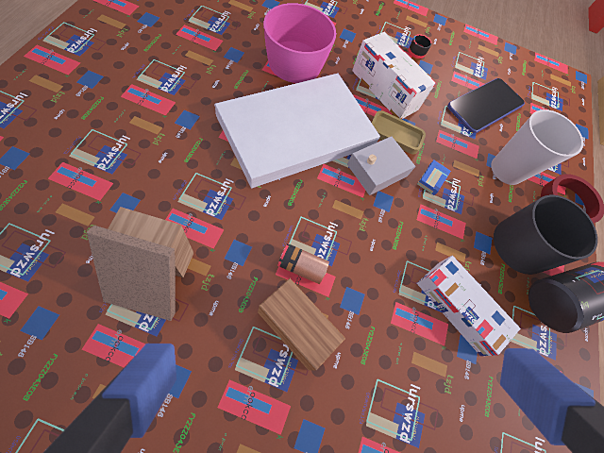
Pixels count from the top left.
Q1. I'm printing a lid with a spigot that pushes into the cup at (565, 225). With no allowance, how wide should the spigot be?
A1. 9.0 cm

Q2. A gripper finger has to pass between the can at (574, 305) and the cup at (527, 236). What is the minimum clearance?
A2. 0.8 cm

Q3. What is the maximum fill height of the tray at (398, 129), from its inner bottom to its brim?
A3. 0.8 cm

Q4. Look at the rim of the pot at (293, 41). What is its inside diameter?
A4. 11.4 cm

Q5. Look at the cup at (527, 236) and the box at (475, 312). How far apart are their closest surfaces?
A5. 8.8 cm

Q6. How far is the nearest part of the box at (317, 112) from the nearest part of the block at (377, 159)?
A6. 0.9 cm

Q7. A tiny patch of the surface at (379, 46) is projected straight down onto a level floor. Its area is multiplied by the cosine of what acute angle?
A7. 0 degrees

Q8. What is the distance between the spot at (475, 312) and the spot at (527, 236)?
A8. 13.4 cm

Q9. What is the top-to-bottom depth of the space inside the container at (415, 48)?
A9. 2.0 cm

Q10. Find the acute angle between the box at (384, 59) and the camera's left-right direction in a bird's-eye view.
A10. 54 degrees

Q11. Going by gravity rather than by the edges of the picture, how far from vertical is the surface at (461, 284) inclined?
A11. 90 degrees

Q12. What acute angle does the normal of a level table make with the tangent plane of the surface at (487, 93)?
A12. 90 degrees

